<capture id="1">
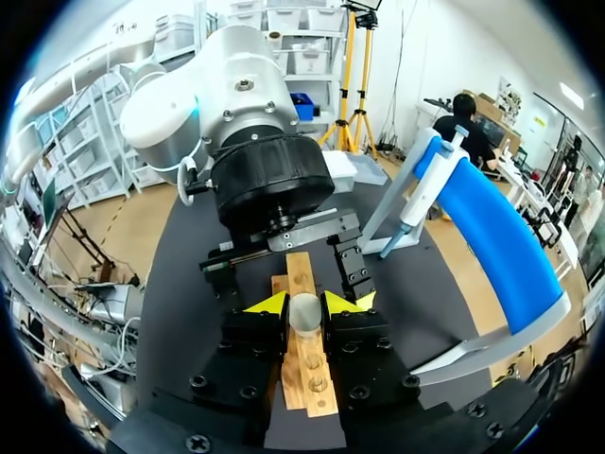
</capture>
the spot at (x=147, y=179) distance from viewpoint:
1671 millimetres
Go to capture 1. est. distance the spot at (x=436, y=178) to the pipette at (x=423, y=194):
27 millimetres
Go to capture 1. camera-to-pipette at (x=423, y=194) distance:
212 millimetres
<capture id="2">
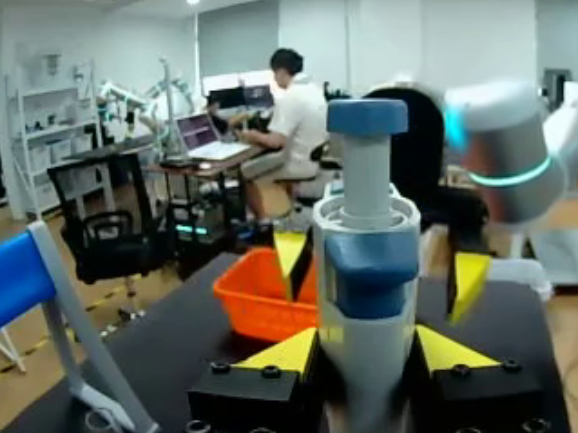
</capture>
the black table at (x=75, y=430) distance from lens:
403 millimetres
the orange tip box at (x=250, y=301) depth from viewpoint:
553 millimetres
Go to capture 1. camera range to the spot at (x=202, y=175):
611 millimetres
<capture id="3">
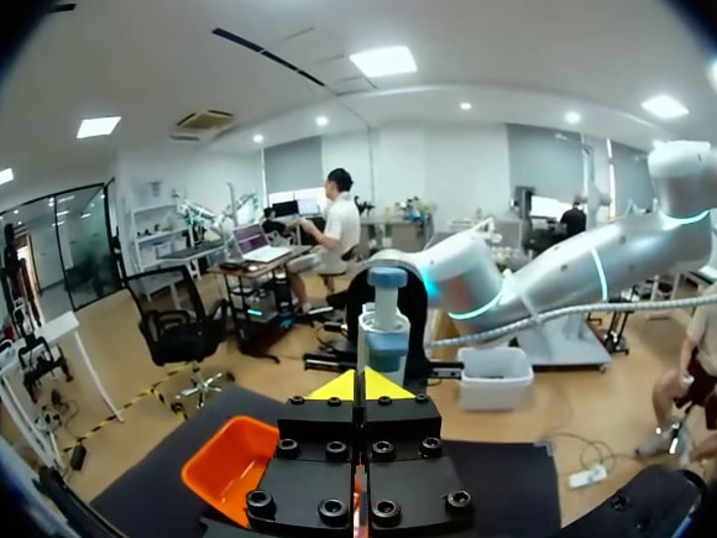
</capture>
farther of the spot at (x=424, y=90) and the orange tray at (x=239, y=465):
the spot at (x=424, y=90)
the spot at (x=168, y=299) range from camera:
1105 millimetres
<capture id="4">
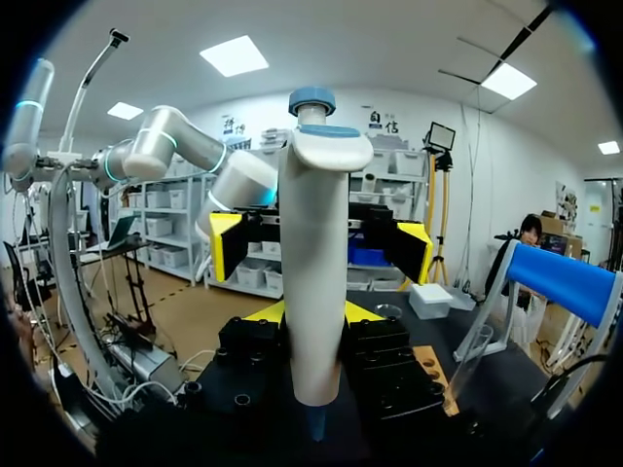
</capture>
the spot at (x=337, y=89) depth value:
2205 millimetres
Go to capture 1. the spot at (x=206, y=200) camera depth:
523 millimetres
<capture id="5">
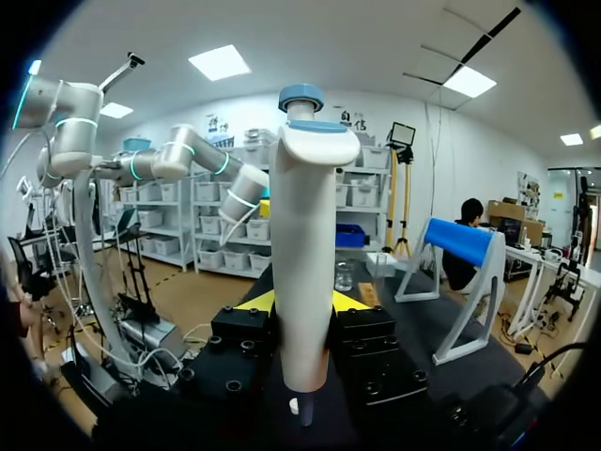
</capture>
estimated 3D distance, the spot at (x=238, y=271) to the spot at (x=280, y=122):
2048 millimetres
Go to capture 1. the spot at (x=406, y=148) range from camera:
2463 millimetres
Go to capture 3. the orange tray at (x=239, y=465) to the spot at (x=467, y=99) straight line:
4139 millimetres
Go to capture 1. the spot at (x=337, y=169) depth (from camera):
509 millimetres
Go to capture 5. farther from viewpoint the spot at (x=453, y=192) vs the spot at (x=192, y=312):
the spot at (x=453, y=192)
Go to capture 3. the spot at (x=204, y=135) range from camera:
3589 millimetres
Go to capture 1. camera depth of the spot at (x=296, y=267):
289 millimetres
